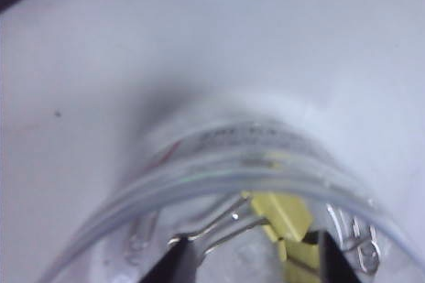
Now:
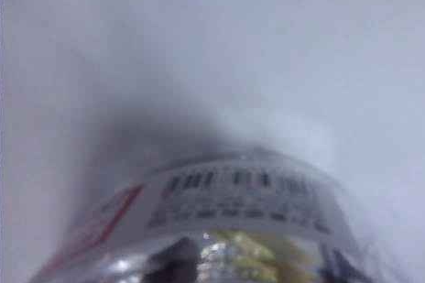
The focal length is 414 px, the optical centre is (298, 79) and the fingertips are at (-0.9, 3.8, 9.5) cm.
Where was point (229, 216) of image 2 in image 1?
[250, 144]
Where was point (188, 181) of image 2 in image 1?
[216, 133]
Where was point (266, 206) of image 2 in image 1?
[275, 141]
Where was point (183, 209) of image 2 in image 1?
[218, 142]
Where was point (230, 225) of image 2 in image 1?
[251, 147]
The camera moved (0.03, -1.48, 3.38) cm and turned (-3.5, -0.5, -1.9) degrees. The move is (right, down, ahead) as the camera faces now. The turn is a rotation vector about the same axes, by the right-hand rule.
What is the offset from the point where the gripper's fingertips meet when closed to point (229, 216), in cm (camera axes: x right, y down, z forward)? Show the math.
Same point in image 1: (250, 144)
Lens distortion: small
Corrected for the turn = (250, 144) rotated by (3.5, 0.5, 1.9) degrees = (252, 117)
Parallax in y = 117 - 216 = -99 px
Pixels from centre = 117 - 79 = 38 px
Depth = (focal length * move down - pixels from centre * move ahead) / parallax = (414 * (-1.48) - 38 * 3.38) / (-99) = (-612.72 - 128.44) / (-99) = -741.16 / (-99) = 7.5 cm
Right of the camera = (x - centre x) * depth / focal length = (229 - 298) * 7.5 / 414 = -1.2 cm
Down from the camera = (y - centre y) * depth / focal length = (216 - 79) * 7.5 / 414 = 2.5 cm
Offset = (right, down, depth) - fingertips = (-1.2, 2.5, 7.5) - (-0.9, 3.8, 9.5) = (-0.3, -1.3, -2.0) cm
If I closed now, would that point be between the fingertips? no
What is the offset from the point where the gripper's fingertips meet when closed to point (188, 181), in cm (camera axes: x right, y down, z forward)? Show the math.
Same point in image 1: (216, 133)
Lens distortion: small
Corrected for the turn = (216, 133) rotated by (3.5, 0.5, 1.9) degrees = (219, 105)
Parallax in y = 105 - 181 = -76 px
Pixels from centre = 105 - 79 = 26 px
Depth = (focal length * move down - pixels from centre * move ahead) / parallax = (414 * (-1.48) - 26 * 3.38) / (-76) = (-612.72 - 87.88) / (-76) = -700.6 / (-76) = 9.2 cm
Right of the camera = (x - centre x) * depth / focal length = (188 - 298) * 9.2 / 414 = -2.4 cm
Down from the camera = (y - centre y) * depth / focal length = (181 - 79) * 9.2 / 414 = 2.3 cm
Offset = (right, down, depth) - fingertips = (-2.4, 2.3, 9.2) - (-0.9, 3.8, 9.5) = (-1.5, -1.5, -0.3) cm
If I closed now, would that point be between the fingertips? maybe
